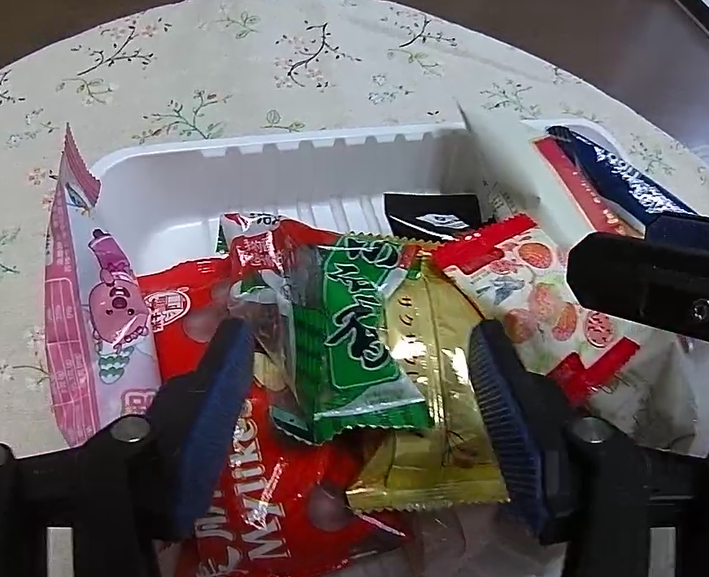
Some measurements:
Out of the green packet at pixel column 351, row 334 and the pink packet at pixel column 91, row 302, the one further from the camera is the green packet.
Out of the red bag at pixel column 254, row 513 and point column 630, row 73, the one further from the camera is point column 630, row 73.
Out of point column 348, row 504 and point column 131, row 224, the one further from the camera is point column 131, row 224.
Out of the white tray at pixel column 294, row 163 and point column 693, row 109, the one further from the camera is point column 693, row 109.
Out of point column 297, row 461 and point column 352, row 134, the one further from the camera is point column 352, row 134.
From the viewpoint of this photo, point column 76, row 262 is 12.8 cm away.
